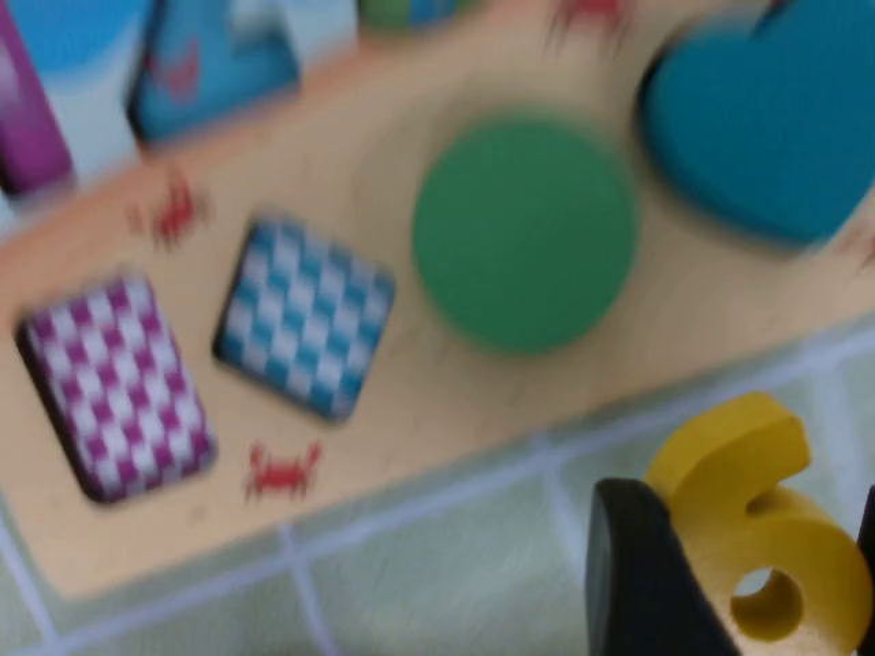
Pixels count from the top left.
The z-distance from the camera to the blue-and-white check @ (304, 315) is 13.3 cm.
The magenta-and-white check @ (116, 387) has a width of 2.4 cm.
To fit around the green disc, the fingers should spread 3.3 cm.
